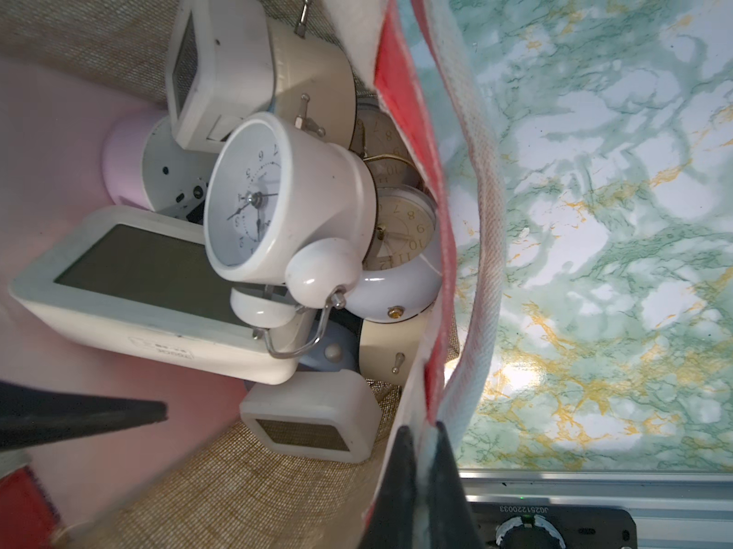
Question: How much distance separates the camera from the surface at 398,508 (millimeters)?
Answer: 63 millimeters from the camera.

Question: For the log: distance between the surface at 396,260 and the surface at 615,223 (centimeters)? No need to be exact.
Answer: It's about 22 centimeters.

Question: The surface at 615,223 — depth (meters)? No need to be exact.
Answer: Approximately 0.25 meters.

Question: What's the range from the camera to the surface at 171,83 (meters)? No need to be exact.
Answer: Its depth is about 0.20 meters.

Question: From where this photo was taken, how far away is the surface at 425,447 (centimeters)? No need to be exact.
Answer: Close to 8 centimeters.

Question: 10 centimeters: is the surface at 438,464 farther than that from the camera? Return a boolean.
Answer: false

